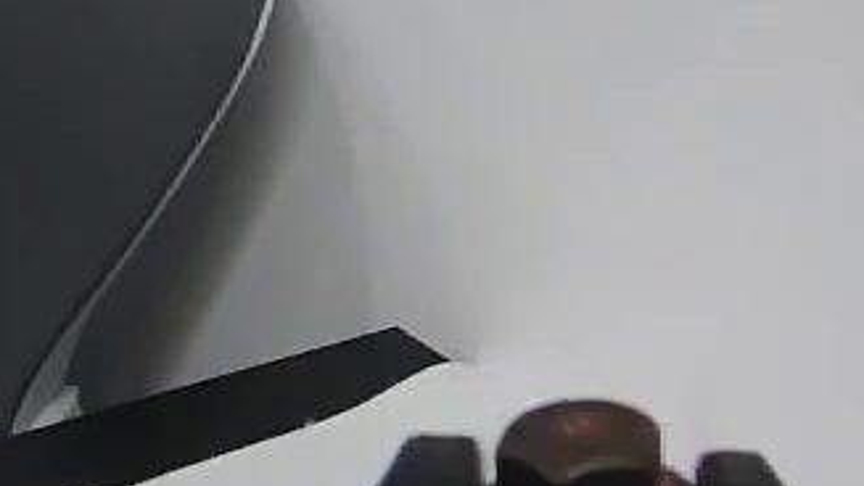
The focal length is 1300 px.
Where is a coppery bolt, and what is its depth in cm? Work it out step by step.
Pixel: (577, 460)
Endpoints: (498, 468), (661, 468)
Size in pixels = 661 - 498 = 163 px
Actual size ≈ 1.4 cm
Distance from the camera = focal length × actual size / size in pixels = 1300 × 1.4 / 163 = 11.2 cm
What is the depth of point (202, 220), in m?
1.049
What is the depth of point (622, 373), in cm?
84.3
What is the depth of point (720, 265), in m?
0.795
